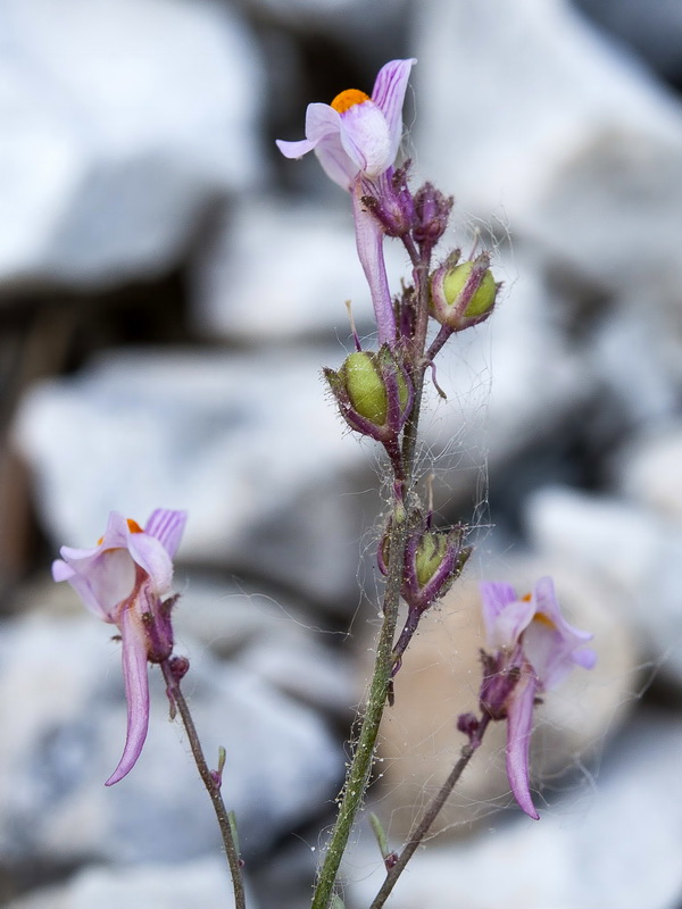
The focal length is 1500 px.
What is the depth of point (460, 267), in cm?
10.5
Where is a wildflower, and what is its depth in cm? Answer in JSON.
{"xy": [362, 166], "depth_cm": 10.6}
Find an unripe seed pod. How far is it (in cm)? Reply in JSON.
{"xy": [479, 294], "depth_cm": 10.5}
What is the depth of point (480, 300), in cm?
10.5
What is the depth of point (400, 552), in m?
0.104
